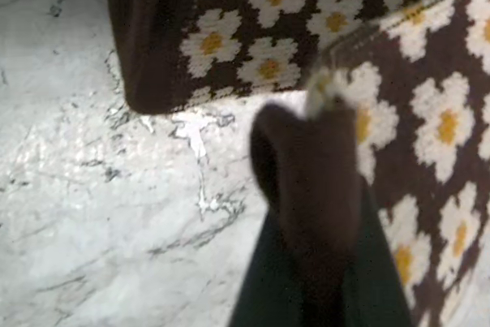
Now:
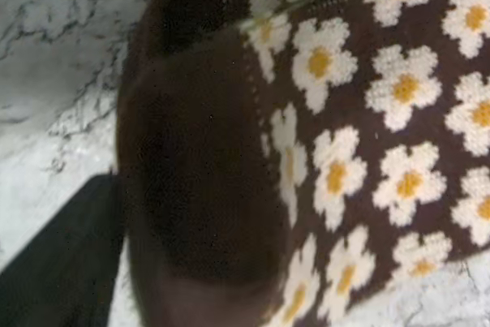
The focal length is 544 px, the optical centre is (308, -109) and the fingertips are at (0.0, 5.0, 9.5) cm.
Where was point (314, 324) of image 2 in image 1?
[238, 83]
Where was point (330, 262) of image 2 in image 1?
[254, 44]
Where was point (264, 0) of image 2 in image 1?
out of view
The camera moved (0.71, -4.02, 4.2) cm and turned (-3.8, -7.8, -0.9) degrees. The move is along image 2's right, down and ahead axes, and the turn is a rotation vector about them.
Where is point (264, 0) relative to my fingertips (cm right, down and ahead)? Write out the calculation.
Same point in image 1: out of view, so can't triangulate
Depth by eye: about 13.3 cm
Right of the camera: about -1.1 cm
Down from the camera: about 2.5 cm
Offset = (right, down, depth) - fingertips = (-1.1, 2.5, 13.3) - (0.0, 5.0, 9.5) = (-1.1, -2.5, 3.8) cm
Between the fingers? no
